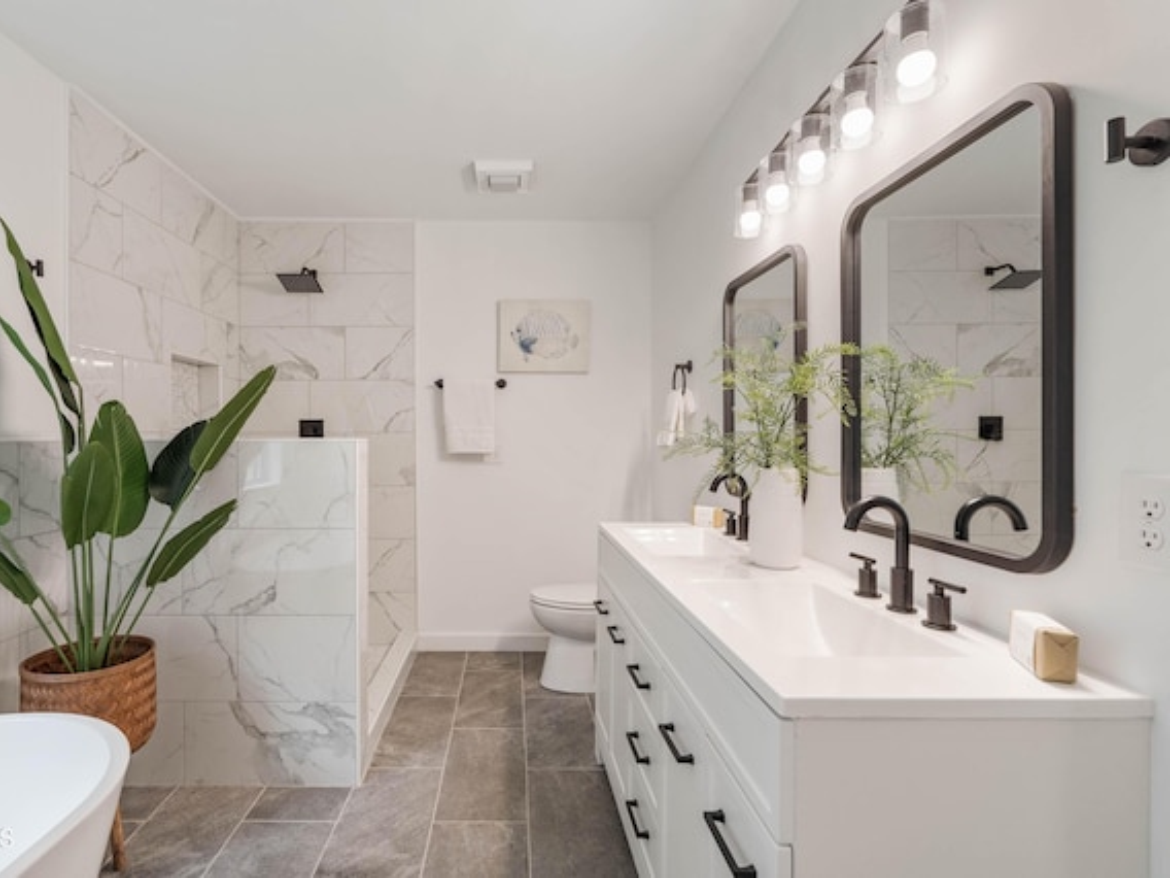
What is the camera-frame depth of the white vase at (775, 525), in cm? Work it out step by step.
Edges: (775, 467), (775, 570)
Real size across the view ≈ 25.7 cm
Size in the image = 570 - 467 = 103 px
Focal length ≈ 600 px
Depth = focal length × real size / size in the image = 600 × 25.7 / 103 = 149.7 cm
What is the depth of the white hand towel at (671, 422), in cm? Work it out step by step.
Edges: (679, 391), (666, 447)
Real size across the view ≈ 25.2 cm
Size in the image = √((679 - 666)² + (447 - 391)²) = 57 px
Depth = focal length × real size / size in the image = 600 × 25.2 / 57 = 265.3 cm
